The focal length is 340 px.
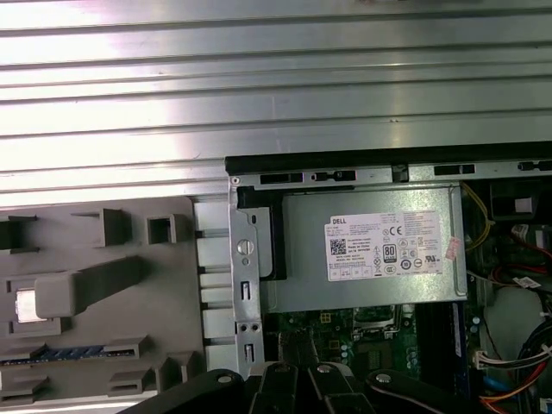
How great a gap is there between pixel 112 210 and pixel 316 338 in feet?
0.831

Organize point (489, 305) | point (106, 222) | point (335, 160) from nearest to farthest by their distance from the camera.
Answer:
point (335, 160) → point (106, 222) → point (489, 305)

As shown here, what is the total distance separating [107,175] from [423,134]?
36.4 centimetres

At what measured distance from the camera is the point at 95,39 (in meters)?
0.388

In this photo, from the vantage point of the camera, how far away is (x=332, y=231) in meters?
0.225

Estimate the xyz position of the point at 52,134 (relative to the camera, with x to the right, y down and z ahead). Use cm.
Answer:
(-25.4, -8.6, 38.3)

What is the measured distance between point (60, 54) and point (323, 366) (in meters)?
0.443

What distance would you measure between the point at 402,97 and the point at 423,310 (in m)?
0.241

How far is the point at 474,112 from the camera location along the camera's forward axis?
1.295 feet

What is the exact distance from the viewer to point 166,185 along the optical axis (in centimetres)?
38.4

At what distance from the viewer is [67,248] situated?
1.220 feet

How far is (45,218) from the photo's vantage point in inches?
14.70

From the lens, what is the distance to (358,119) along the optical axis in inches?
15.42

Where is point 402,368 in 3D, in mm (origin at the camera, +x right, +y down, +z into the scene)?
(135, 169, 363)

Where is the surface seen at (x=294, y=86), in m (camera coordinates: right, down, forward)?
(0.021, -0.143, 0.391)

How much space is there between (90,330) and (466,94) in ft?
1.649

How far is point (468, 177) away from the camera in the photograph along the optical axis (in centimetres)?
22.0

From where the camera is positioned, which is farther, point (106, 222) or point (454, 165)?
point (106, 222)

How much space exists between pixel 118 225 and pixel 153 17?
0.242 m

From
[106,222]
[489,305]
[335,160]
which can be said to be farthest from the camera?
[489,305]

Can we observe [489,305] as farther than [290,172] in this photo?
Yes

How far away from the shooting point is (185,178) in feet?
1.261

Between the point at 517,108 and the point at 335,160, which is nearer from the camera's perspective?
the point at 335,160
